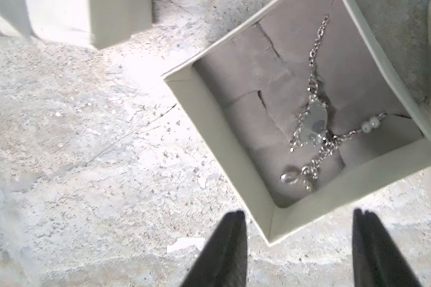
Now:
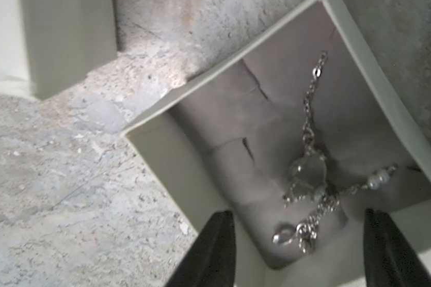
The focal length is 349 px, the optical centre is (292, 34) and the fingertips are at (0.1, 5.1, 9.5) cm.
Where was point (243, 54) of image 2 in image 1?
[260, 16]
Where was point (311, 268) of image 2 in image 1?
[313, 202]
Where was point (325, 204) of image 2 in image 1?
[326, 149]
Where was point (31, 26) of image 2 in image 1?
out of view
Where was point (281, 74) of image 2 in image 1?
[290, 35]
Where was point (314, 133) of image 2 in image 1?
[317, 84]
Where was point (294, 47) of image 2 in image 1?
[302, 11]
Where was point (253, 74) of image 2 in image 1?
[267, 35]
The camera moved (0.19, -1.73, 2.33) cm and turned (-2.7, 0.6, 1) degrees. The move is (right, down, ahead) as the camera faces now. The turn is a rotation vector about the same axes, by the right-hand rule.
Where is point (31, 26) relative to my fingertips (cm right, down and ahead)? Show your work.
In image 1: out of view, so can't triangulate
Depth ≈ 9.6 cm
Right of the camera = (x − centre x) × depth ÷ focal length = (31 − 292) × 9.6 ÷ 349 = -7.2 cm
Down from the camera = (y − centre y) × depth ÷ focal length = (26 − 34) × 9.6 ÷ 349 = -0.2 cm
From the fingertips = (right, down, depth) − fingertips = (-7.2, -0.2, 9.6) − (0.1, 5.1, 9.5) = (-7.3, -5.3, 0.1) cm
Between the fingers? no
